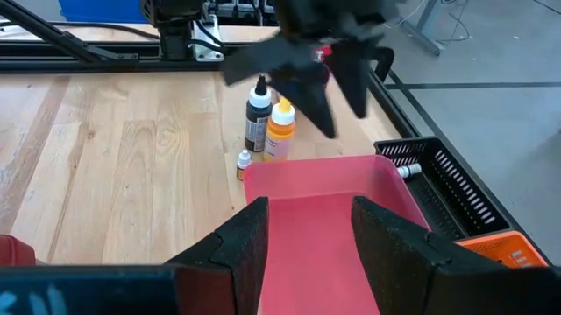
Input: What's the as-the-crow-flies distance from the spot at pixel (448, 28) to the spot at pixel (53, 45) (cm)? Tell me briefly.
Output: approx 362.3 centimetres
Input: Identify the one closer to the camera: the spot at pixel (197, 144) or the spot at pixel (17, 40). Tell me briefly.
Output: The spot at pixel (197, 144) is the nearer one.
Input: Is the spot at pixel (280, 213) set back farther from the camera than the spot at pixel (498, 119)? True or false?
Output: False
Input: Say the depth of the spot at pixel (448, 28). Answer in cm. Tell me briefly.
Output: Estimated at 305.4 centimetres.
Input: From where this photo was taken, how far away is the spot at pixel (304, 286) (cm)? Tell me briefly.
Output: About 30.3 centimetres.
Input: depth of the spot at pixel (53, 45)
Answer in cm. Tell me briefly.
Output: Roughly 45.0 centimetres.
Input: Please estimate how far the spot at pixel (17, 40) lies from the spot at pixel (304, 286). Answer in cm. Tell me briefly.
Output: Best guess: 61.8 centimetres.
